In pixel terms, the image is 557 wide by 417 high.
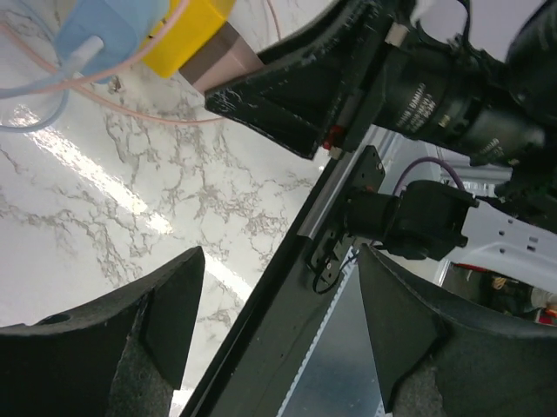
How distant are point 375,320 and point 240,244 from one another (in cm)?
23.3

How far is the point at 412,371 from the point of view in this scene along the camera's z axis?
0.285 feet

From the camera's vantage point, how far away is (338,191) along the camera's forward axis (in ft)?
1.457

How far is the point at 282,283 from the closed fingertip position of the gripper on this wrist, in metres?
0.257

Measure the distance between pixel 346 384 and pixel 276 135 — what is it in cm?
49.0

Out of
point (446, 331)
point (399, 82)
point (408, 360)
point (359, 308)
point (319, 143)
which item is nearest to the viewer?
point (446, 331)

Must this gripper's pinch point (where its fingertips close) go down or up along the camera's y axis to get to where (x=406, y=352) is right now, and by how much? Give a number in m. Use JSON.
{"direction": "down", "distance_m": 0.019}

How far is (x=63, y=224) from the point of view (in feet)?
0.717

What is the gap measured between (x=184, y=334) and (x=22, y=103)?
172 mm

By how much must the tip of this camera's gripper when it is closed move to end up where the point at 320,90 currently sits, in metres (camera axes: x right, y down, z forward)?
(0.023, -0.089, 0.050)

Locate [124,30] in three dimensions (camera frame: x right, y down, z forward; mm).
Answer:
(-69, -78, 147)

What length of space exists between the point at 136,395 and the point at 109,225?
7.29 inches

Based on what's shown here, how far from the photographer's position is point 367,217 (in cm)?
42.6

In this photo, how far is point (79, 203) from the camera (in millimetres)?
224

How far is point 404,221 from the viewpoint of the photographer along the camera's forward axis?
0.375 metres

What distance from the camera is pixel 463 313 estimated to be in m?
0.075

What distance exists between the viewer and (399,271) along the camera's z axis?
109 millimetres

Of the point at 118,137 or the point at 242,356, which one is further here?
the point at 242,356

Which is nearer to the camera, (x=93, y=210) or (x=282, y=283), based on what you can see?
(x=93, y=210)

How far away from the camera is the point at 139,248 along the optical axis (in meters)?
0.260

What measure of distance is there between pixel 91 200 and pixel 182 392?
198 mm

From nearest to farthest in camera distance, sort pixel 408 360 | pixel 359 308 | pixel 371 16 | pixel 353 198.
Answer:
pixel 408 360 → pixel 371 16 → pixel 353 198 → pixel 359 308

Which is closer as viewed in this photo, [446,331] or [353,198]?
[446,331]

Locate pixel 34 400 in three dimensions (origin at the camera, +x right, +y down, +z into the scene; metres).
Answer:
(-0.039, 0.030, 0.053)

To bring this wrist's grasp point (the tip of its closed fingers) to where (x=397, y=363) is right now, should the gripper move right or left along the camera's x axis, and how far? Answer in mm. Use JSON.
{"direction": "right", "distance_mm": 34}

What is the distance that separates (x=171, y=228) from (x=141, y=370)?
0.204m

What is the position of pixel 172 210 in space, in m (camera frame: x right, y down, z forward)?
(-0.090, 0.001, 0.277)
